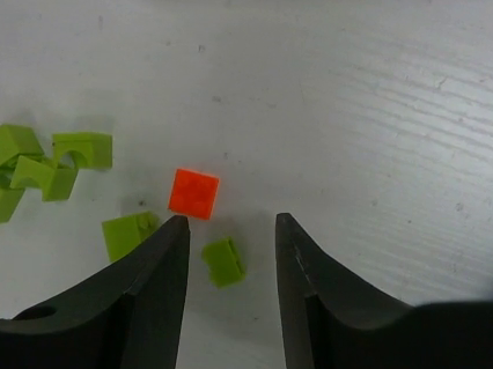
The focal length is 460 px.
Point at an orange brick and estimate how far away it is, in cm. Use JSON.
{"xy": [193, 192], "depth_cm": 17.0}
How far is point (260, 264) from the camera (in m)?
0.166
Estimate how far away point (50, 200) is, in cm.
16.8
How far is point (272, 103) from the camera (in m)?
0.167
